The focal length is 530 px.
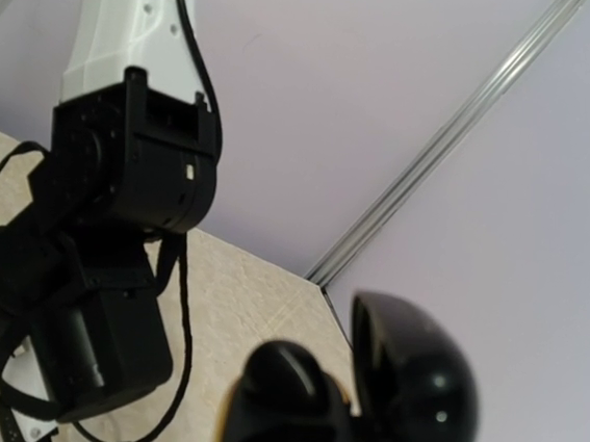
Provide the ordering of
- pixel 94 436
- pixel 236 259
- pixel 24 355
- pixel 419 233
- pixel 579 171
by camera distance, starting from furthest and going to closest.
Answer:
pixel 419 233 → pixel 236 259 → pixel 579 171 → pixel 94 436 → pixel 24 355

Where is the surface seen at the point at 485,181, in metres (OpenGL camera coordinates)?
(0.327, 0.068, -0.886)

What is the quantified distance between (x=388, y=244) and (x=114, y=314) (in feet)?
2.610

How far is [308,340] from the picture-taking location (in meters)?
0.823

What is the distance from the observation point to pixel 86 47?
0.246 meters

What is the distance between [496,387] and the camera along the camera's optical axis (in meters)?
0.722

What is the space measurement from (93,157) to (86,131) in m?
0.013

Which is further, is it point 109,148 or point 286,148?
point 286,148

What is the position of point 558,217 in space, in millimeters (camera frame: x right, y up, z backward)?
(398, 5, -758)

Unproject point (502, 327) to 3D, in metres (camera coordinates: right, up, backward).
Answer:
(0.309, -0.158, -0.757)

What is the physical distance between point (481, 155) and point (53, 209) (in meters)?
0.818

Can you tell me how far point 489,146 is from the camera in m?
0.909

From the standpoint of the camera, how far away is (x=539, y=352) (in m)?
0.697

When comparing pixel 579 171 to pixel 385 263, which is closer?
pixel 579 171

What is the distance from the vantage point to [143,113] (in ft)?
0.775

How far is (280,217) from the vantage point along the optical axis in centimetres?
97.4

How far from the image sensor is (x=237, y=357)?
657mm

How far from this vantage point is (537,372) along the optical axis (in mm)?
686

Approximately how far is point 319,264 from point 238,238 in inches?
7.48

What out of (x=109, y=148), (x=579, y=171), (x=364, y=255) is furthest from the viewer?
(x=364, y=255)

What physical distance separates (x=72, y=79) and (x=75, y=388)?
0.151 m

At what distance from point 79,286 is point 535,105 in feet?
2.771

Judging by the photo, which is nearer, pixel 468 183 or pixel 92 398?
pixel 92 398
